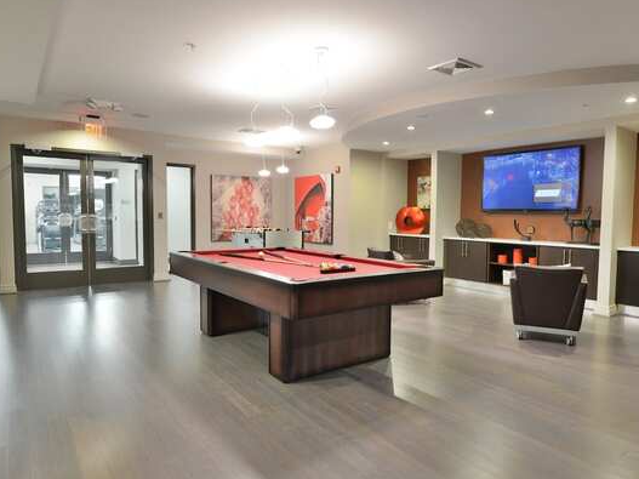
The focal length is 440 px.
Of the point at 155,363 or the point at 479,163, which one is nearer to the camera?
the point at 155,363

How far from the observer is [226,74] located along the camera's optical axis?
483 centimetres

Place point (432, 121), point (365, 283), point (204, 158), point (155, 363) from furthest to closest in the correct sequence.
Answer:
point (204, 158) → point (432, 121) → point (155, 363) → point (365, 283)

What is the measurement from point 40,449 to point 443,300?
5556mm

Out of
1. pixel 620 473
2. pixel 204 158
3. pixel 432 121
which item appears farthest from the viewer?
pixel 204 158

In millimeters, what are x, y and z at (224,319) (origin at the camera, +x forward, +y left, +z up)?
(4941, 1028, -877)

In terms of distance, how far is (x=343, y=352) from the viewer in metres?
3.91

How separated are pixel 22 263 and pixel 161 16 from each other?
585cm

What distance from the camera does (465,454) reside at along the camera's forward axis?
247 centimetres

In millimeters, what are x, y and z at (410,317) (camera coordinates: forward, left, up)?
(5759, -1196, -1016)

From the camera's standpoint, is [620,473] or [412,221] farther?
[412,221]

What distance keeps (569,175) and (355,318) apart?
4.89m

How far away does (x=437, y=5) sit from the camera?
3.07 metres

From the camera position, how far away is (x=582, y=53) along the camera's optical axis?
3.83 metres

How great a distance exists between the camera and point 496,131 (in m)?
6.70

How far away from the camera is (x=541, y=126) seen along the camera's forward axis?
20.5 feet

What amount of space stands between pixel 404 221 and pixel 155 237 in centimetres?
492

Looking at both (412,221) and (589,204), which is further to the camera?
(412,221)

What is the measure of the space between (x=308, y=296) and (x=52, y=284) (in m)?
6.51

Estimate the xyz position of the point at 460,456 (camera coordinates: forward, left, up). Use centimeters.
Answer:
(244, -79, -121)

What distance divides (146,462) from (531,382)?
285 centimetres

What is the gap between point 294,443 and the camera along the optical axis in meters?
2.63

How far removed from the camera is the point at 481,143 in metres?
7.45
